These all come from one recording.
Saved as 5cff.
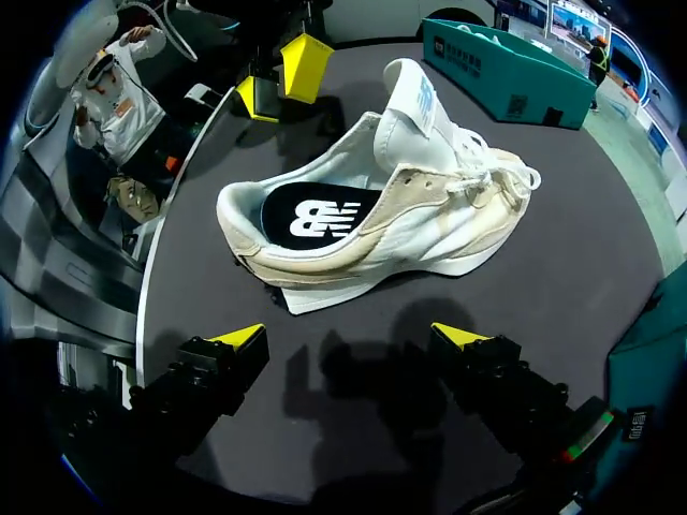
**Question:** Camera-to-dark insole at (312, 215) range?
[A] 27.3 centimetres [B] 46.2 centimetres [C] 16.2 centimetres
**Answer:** C

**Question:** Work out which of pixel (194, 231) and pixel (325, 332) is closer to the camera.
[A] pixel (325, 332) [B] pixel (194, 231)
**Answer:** A

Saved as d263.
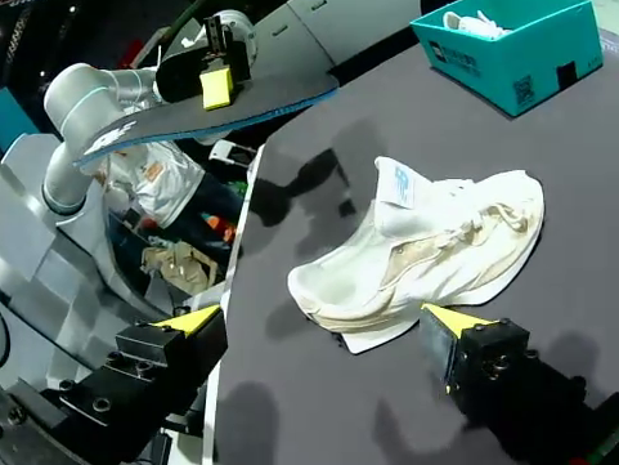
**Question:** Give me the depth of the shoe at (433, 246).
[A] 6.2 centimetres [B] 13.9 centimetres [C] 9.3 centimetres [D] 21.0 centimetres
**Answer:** D

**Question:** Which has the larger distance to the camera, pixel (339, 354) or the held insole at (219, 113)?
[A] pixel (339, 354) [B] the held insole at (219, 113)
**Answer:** A

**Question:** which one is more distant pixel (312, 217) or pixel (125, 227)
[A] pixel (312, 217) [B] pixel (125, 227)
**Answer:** B

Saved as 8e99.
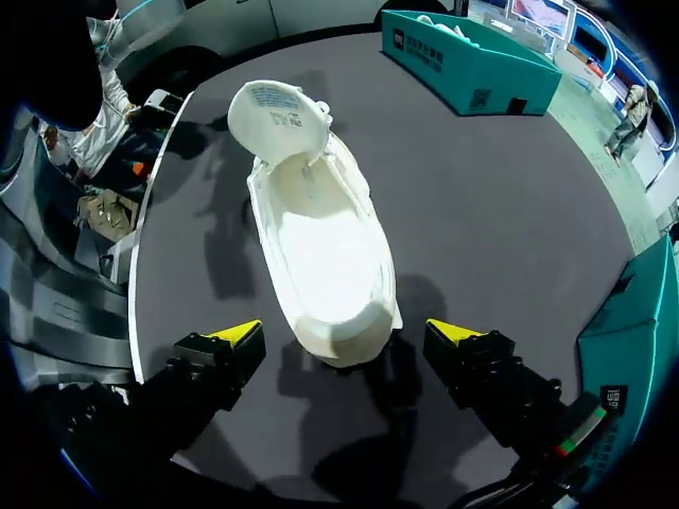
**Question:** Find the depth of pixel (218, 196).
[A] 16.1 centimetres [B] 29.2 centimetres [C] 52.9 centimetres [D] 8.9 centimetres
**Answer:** B

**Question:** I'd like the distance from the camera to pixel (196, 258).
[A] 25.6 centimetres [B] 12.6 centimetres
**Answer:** A

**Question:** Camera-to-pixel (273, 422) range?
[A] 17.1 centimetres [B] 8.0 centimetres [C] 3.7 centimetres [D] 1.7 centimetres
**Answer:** A

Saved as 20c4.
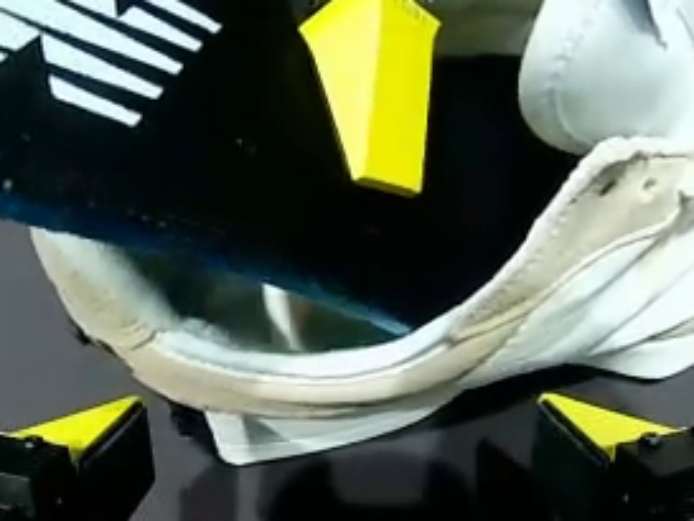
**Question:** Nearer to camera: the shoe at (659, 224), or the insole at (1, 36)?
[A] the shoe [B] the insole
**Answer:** B

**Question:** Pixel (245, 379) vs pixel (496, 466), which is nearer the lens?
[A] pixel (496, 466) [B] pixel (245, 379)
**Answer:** B

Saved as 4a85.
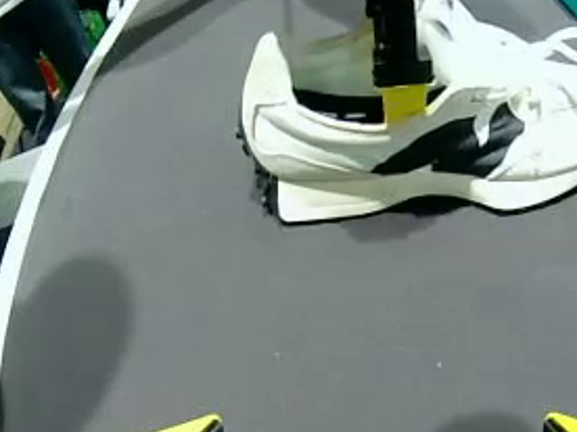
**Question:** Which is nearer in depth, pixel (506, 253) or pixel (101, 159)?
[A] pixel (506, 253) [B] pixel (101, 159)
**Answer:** A

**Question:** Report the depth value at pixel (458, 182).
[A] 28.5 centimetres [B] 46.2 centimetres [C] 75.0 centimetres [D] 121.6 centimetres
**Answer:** A

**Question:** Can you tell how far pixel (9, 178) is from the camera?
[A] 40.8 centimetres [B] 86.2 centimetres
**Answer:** B

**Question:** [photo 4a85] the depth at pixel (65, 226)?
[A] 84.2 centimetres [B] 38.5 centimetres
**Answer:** B

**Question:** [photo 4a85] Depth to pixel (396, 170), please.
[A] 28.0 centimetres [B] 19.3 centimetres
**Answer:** A

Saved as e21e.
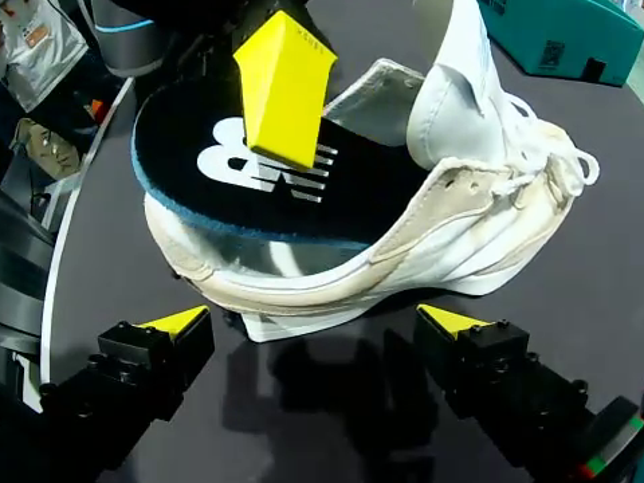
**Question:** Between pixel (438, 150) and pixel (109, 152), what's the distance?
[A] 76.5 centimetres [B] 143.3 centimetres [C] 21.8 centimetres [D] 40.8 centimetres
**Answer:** D

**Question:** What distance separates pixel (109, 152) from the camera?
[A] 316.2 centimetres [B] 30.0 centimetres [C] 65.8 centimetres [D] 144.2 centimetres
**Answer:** B

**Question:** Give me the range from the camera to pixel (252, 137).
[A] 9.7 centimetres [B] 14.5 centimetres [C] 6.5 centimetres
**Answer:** C

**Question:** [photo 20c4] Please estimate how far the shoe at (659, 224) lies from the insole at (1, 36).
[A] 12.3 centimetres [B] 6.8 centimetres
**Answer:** A

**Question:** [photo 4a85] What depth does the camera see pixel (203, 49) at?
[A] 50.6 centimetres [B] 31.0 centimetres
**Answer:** A

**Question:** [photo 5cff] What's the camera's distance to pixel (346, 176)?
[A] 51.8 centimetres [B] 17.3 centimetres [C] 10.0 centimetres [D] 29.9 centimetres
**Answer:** B

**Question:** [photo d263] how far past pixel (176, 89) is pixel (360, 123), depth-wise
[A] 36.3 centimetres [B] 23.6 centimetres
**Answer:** A

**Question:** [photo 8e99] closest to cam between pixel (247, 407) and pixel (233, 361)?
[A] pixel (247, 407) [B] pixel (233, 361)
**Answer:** B

